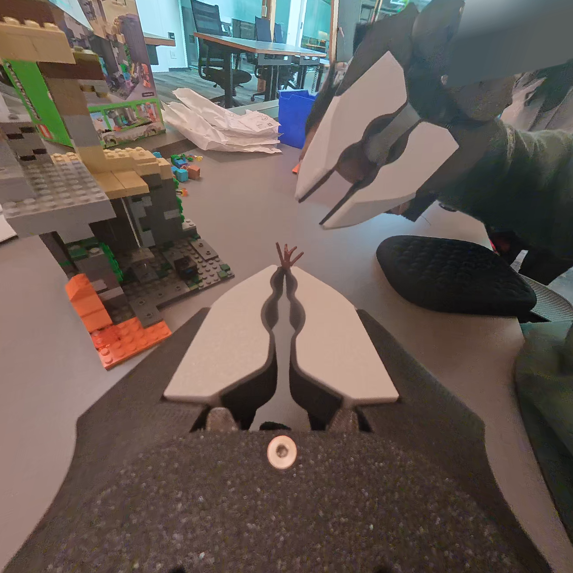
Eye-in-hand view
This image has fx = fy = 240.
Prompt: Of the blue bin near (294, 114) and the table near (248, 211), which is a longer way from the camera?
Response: The blue bin

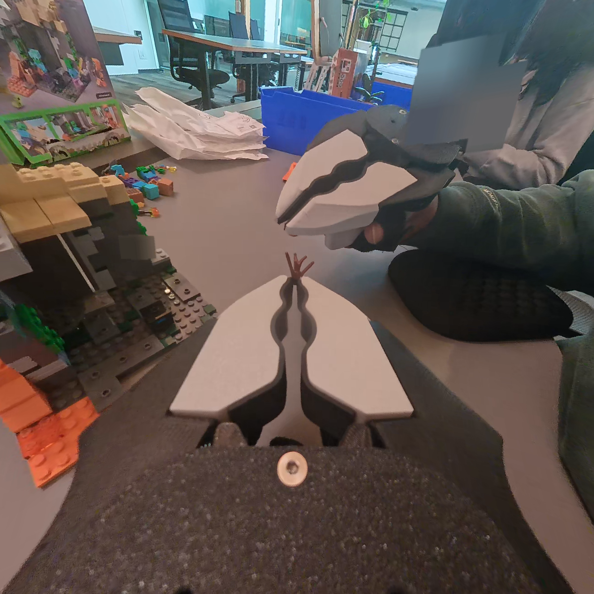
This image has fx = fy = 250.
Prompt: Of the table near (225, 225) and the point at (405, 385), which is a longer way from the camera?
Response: The table near (225, 225)

